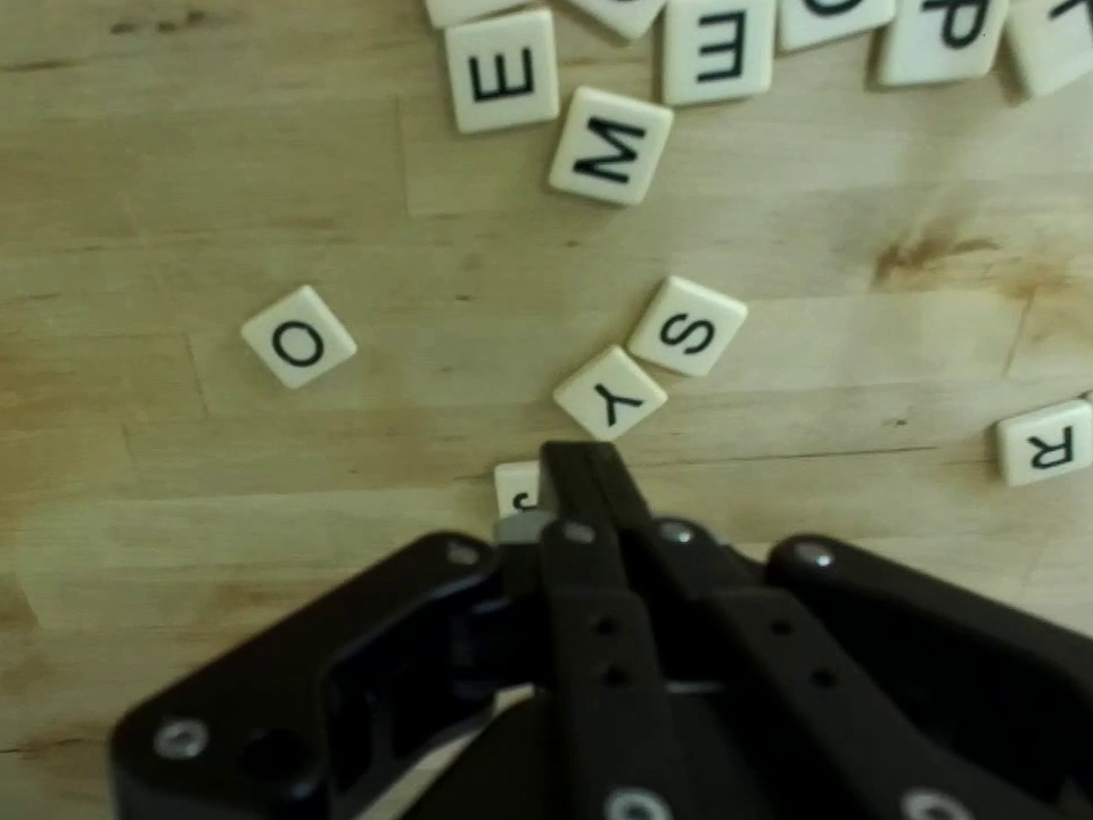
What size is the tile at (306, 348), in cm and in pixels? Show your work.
Real size ~ 1.9 cm
Edges: (273, 304), (324, 373)
Apparent size = sqrt((324 - 273)**2 + (373 - 304)**2) = 86 px
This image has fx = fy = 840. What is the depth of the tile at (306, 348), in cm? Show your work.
Depth = focal length * real size / apparent size = 840 * 1.9 / 86 = 18.6 cm
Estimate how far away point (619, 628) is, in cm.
9.7
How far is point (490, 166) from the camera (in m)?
0.164
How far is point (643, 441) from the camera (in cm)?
20.0
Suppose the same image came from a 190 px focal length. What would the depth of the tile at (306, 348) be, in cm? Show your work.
Depth = focal length * real size / apparent size = 190 * 1.9 / 86 = 4.2 cm
